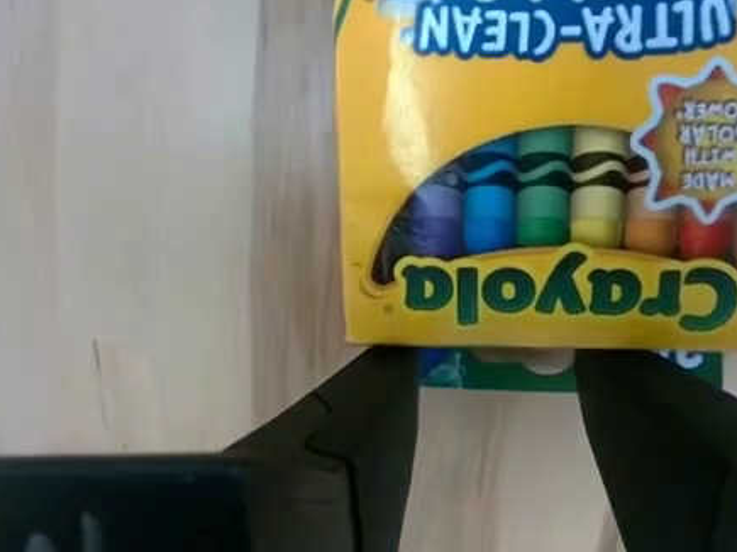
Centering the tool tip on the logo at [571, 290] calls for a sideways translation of 1 cm to the right.
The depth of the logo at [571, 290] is 8 cm.
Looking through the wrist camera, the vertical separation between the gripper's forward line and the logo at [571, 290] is 2 cm up.
